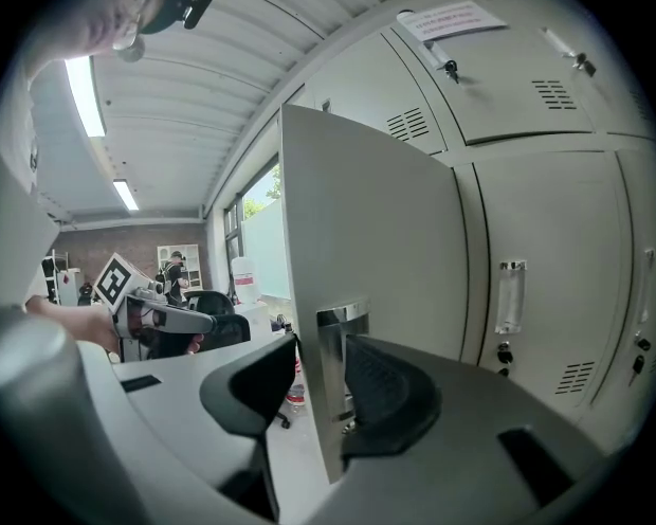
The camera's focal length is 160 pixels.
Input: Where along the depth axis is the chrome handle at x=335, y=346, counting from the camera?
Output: approximately 104 mm
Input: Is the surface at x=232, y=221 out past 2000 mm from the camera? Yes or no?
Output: yes
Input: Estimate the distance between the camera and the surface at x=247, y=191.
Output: approximately 2448 mm
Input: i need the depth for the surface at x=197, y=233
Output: approximately 3406 mm
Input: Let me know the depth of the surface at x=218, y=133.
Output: approximately 1418 mm
